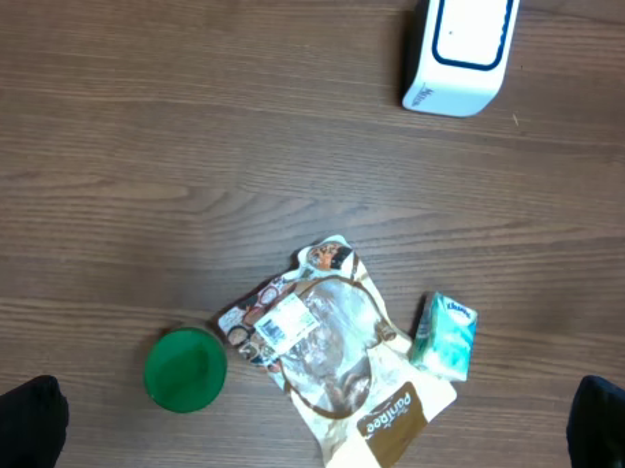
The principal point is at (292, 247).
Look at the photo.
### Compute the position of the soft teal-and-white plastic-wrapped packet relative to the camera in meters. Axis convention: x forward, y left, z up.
(0.435, -0.154, -0.072)

